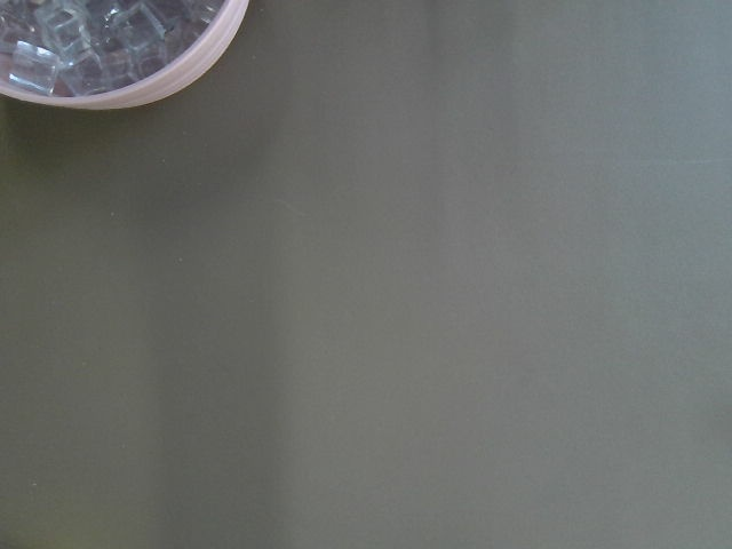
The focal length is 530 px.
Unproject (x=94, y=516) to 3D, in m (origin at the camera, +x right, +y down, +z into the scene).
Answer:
(-0.196, 0.175, 0.378)

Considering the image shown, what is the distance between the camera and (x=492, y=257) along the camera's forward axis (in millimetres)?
369

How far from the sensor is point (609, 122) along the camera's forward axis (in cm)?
36.5

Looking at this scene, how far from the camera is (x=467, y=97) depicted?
1.200 feet

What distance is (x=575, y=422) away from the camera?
37.1 centimetres

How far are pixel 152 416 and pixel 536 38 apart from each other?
0.38 metres

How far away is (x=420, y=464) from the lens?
0.37 metres

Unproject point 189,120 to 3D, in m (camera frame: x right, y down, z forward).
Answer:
(-0.124, -0.106, 0.369)

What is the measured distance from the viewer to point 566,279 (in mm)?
368

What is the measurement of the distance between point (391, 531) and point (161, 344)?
0.688 ft

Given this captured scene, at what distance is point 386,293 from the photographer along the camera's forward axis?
1.215ft

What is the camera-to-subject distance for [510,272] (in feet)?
1.21

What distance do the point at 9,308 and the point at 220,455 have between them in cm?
18.3

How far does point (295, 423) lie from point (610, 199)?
27.0cm

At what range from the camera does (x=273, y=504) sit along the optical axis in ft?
1.23

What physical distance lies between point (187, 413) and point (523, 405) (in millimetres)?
237

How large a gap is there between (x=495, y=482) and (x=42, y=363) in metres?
0.33

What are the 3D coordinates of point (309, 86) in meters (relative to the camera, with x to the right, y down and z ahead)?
(-0.040, -0.130, 0.367)
